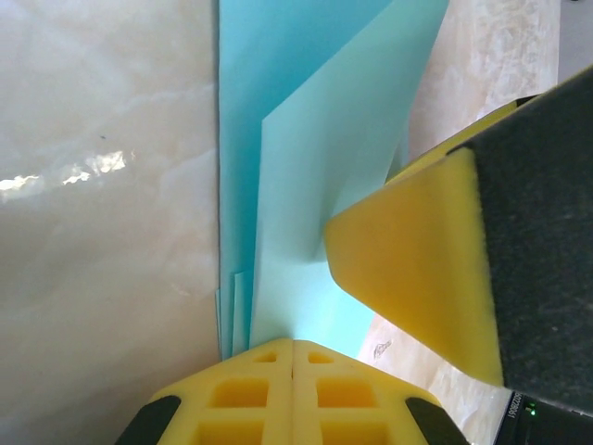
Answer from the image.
the point at 212,401-the paper plane at 306,167 closer to camera: point at 212,401
range the point at 510,41 to the paper plane at 306,167 (centimetres): 24.3
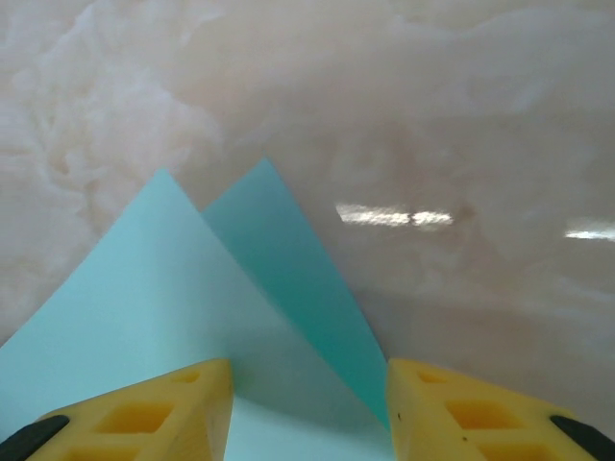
the paper at 173,317-the point at 381,228 closer to camera: point at 381,228
range the point at 7,206 to the paper at 173,317 (centimetres): 10.5
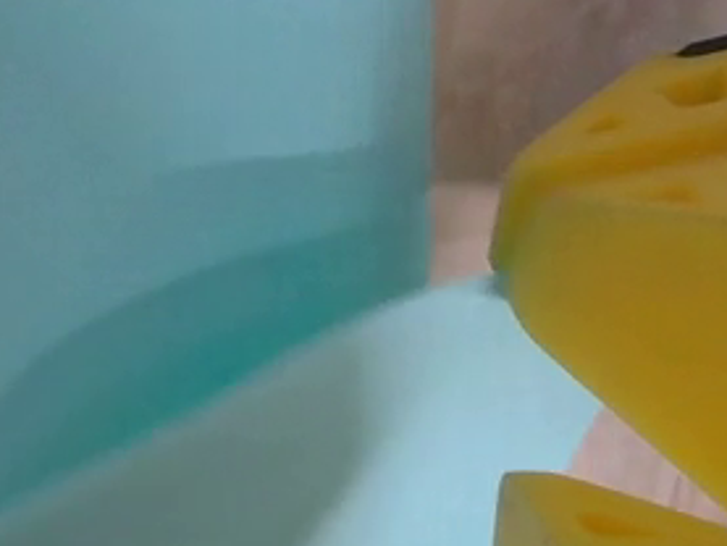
range the point at 641,237 to the point at 583,292 (centimetres): 0.9
